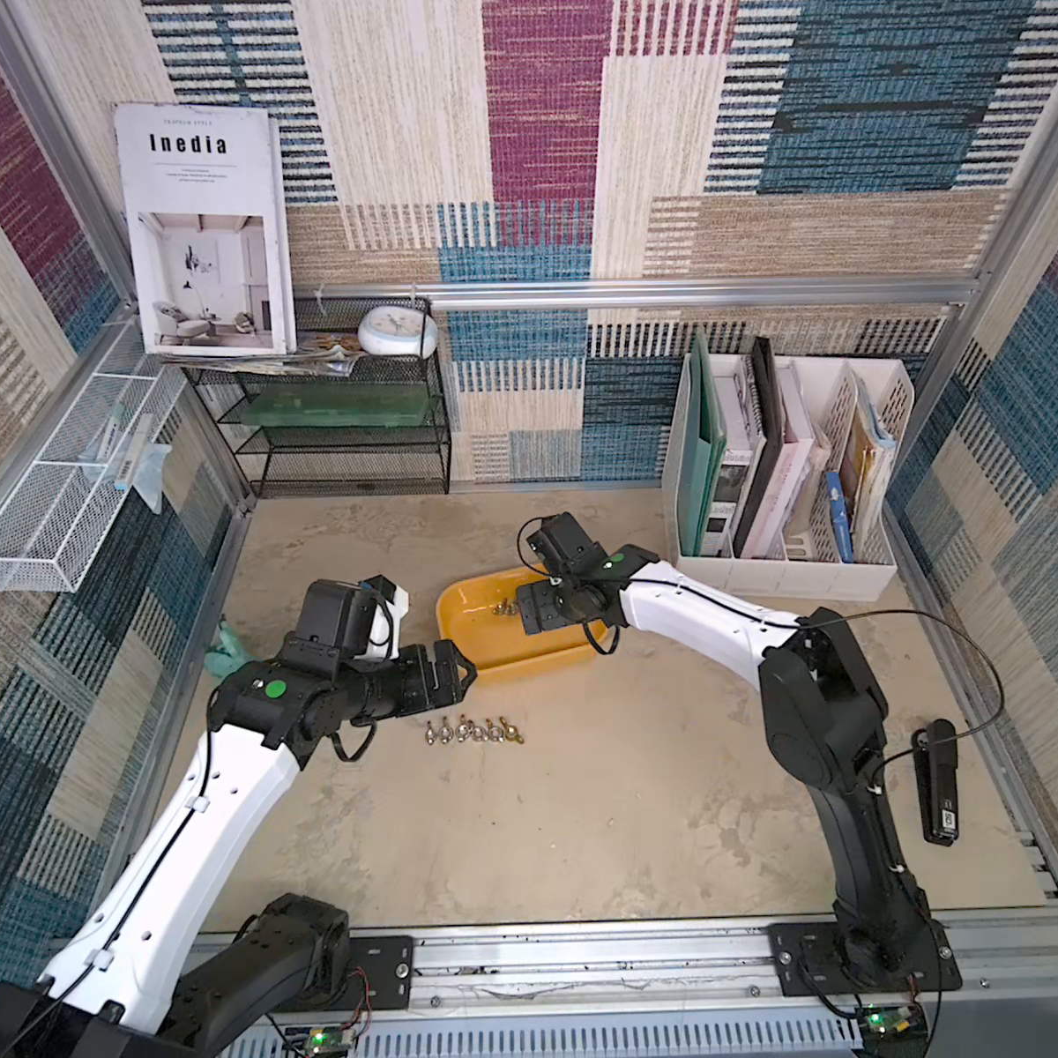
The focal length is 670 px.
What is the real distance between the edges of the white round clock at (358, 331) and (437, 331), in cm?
10.4
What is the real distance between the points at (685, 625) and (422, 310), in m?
0.59
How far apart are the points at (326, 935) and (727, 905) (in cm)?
46.1
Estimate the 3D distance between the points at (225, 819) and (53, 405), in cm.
59.9
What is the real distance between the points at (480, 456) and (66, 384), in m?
0.62
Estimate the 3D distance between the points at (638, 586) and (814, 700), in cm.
20.2
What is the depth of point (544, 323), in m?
1.02
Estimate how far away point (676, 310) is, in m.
1.01
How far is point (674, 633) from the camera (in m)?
0.65
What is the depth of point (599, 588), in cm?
70.8
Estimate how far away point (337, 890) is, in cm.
81.4
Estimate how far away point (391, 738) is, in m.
0.94
